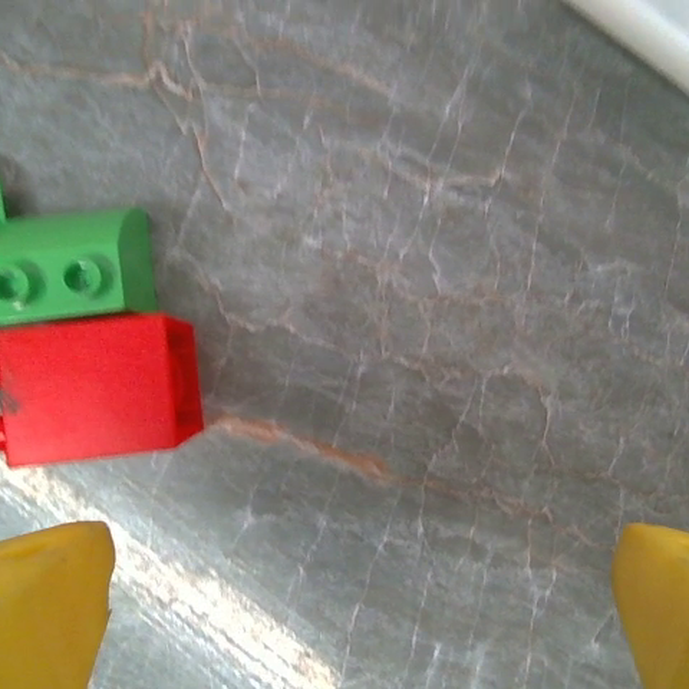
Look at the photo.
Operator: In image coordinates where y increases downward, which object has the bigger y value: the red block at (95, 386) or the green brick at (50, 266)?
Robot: The red block.
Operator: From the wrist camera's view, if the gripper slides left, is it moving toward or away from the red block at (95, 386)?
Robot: Toward.
